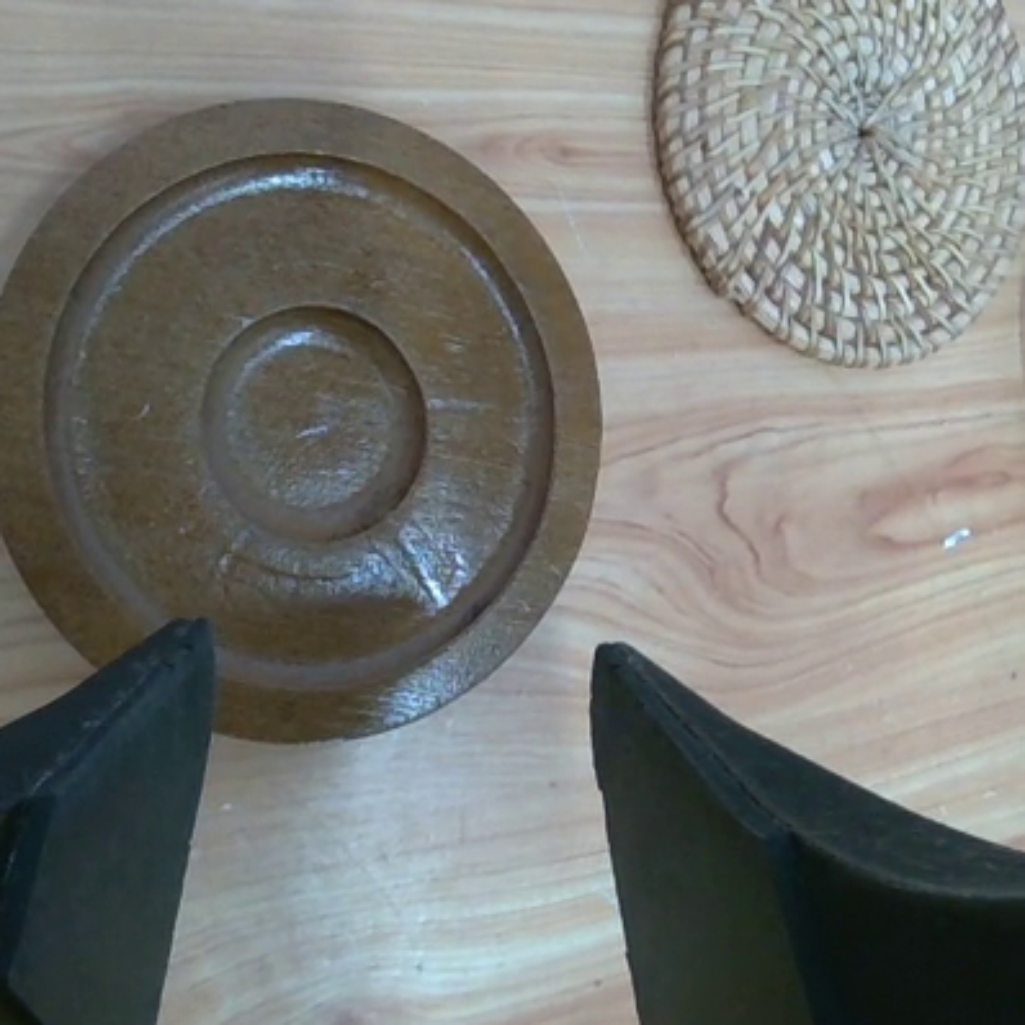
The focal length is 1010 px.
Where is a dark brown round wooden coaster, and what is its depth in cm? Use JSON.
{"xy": [294, 395], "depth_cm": 17.5}
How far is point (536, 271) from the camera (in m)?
0.188
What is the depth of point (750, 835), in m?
0.080
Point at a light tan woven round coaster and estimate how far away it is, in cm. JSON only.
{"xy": [843, 96], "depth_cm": 21.6}
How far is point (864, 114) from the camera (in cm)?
21.9
